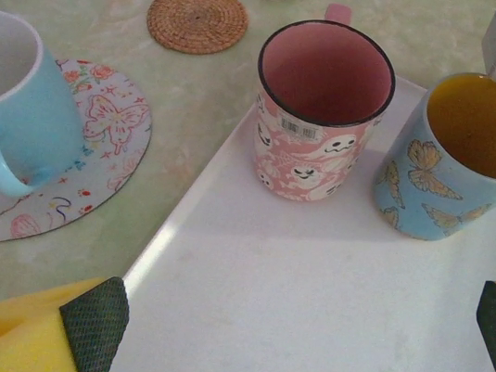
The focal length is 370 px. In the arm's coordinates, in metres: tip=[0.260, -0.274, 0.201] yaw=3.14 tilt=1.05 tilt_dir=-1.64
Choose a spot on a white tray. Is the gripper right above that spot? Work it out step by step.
White tray: at (256, 287)
Spot straight below the gripper: (270, 338)
Error right in the picture ~ -0.012 m
Error up in the picture ~ 0.034 m
Picture right, in the arm's axes = (cos(yaw), sin(yaw)) = (cos(3.14), sin(3.14)) = (-1.000, 0.002)
Picture up, in the arm's axes = (-sin(yaw), cos(yaw)) = (-0.002, -1.000)
Move = error right * picture right + error up * picture up = -0.012 * (-1.000, 0.002) + 0.034 * (-0.002, -1.000) = (0.012, -0.034) m
Target = tip + move = (0.260, -0.274) + (0.012, -0.034) = (0.272, -0.308) m
Length of the move = sqrt(0.012**2 + (-0.034)**2) = 0.036 m
Lined up (within 0.02 m)? 0.036 >= 0.02, so no
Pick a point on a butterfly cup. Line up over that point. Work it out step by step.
Butterfly cup: at (475, 142)
Spot straight below the gripper: (270, 338)
Error right in the picture ~ 0.137 m
Error up in the picture ~ 0.123 m
Picture right, in the arm's axes = (cos(yaw), sin(yaw)) = (cos(3.14), sin(3.14)) = (-1.000, 0.002)
Picture up, in the arm's axes = (-sin(yaw), cos(yaw)) = (-0.002, -1.000)
Move = error right * picture right + error up * picture up = 0.137 * (-1.000, 0.002) + 0.123 * (-0.002, -1.000) = (-0.137, -0.123) m
Target = tip + move = (0.260, -0.274) + (-0.137, -0.123) = (0.123, -0.397) m
Length of the move = sqrt((-0.137)**2 + (-0.123)**2) = 0.184 m
Lined up to begin with (within 0.02 m)? 0.184 >= 0.02, so no
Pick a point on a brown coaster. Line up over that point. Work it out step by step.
Brown coaster: at (197, 19)
Spot straight below the gripper: (270, 338)
Error right in the picture ~ -0.095 m
Error up in the picture ~ 0.309 m
Picture right, in the arm's axes = (cos(yaw), sin(yaw)) = (cos(3.14), sin(3.14)) = (-1.000, 0.002)
Picture up, in the arm's axes = (-sin(yaw), cos(yaw)) = (-0.002, -1.000)
Move = error right * picture right + error up * picture up = -0.095 * (-1.000, 0.002) + 0.309 * (-0.002, -1.000) = (0.094, -0.309) m
Target = tip + move = (0.260, -0.274) + (0.094, -0.309) = (0.354, -0.583) m
Length of the move = sqrt(0.094**2 + (-0.309)**2) = 0.323 m
Lined up to begin with (within 0.02 m)? 0.323 >= 0.02, so no
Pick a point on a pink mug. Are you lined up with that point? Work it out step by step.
Pink mug: at (326, 77)
Spot straight below the gripper: (270, 338)
Error right in the picture ~ 0.032 m
Error up in the picture ~ 0.176 m
Picture right, in the arm's axes = (cos(yaw), sin(yaw)) = (cos(3.14), sin(3.14)) = (-1.000, 0.002)
Picture up, in the arm's axes = (-sin(yaw), cos(yaw)) = (-0.002, -1.000)
Move = error right * picture right + error up * picture up = 0.032 * (-1.000, 0.002) + 0.176 * (-0.002, -1.000) = (-0.032, -0.176) m
Target = tip + move = (0.260, -0.274) + (-0.032, -0.176) = (0.228, -0.450) m
Length of the move = sqrt((-0.032)**2 + (-0.176)**2) = 0.179 m
Lined up (within 0.02 m)? 0.179 >= 0.02, so no
